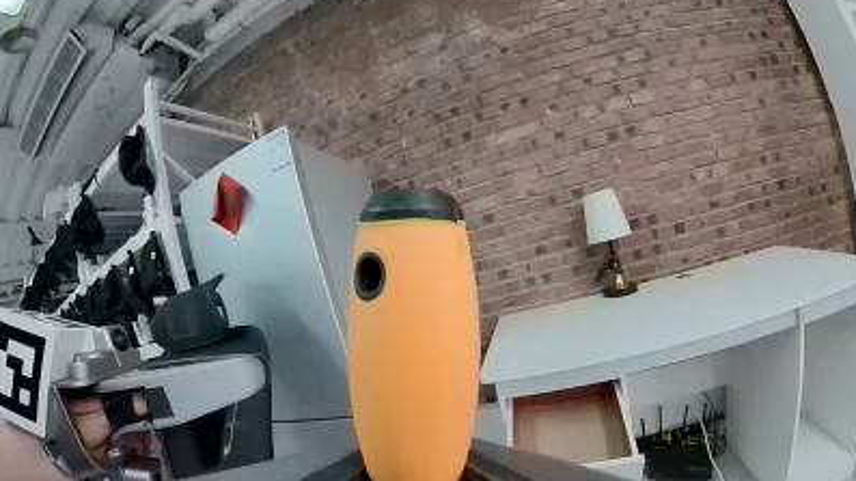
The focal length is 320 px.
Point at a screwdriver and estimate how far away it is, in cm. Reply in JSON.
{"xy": [417, 374], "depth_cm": 6.9}
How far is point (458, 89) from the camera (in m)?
1.282
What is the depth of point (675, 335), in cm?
66.7
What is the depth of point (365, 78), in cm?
140.4
